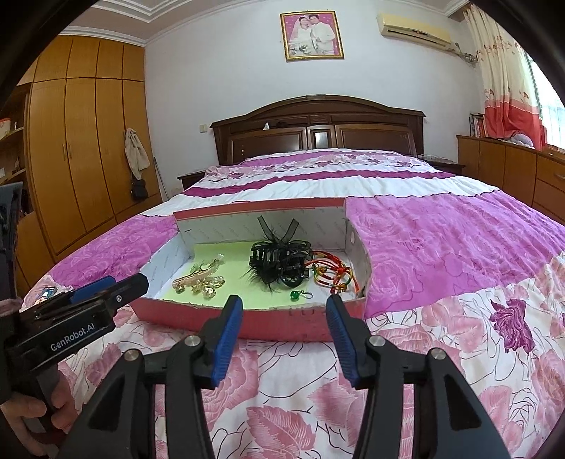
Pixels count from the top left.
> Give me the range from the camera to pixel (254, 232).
The z-distance from the camera to pixel (254, 232) is 12.6 in.
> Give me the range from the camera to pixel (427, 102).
The z-distance from the camera to pixel (427, 102) is 55.7 in.
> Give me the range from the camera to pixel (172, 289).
The z-distance from the camera to pixel (172, 289) is 11.0 in.
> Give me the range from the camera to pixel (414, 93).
The z-distance from the camera to pixel (414, 93) is 55.5 in.
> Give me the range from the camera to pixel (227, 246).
The z-distance from the camera to pixel (227, 246) is 13.2 in.
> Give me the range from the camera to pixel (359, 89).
The z-distance from the camera to pixel (359, 89) is 59.8 in.
